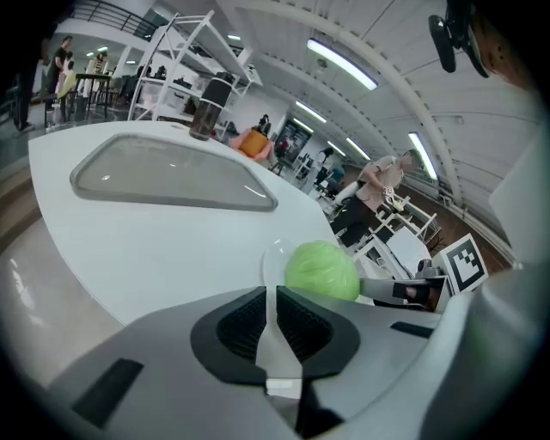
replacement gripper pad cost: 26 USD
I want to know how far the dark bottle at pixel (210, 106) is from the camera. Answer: 32.5 cm
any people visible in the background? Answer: Yes, several
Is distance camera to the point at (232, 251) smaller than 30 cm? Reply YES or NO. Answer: YES
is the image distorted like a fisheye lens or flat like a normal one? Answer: Fisheye, strongly curved
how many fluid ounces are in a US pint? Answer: There are 16 US fluid ounces in a US pint.
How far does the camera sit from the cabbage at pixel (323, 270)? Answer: 11.9 cm
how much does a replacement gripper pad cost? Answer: A replacement gripper pad costs 26 USD.
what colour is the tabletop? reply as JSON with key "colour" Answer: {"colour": "white"}
